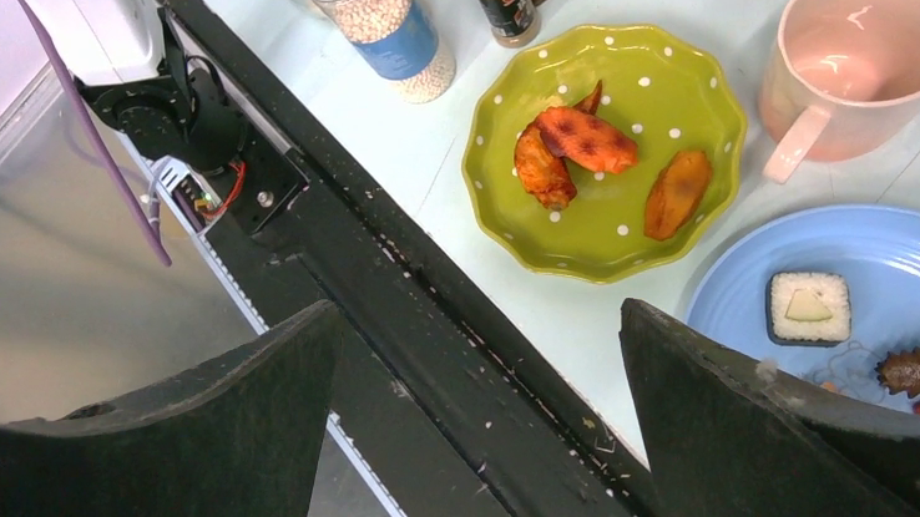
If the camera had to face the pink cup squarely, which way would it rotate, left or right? Right.
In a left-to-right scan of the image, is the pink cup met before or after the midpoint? After.
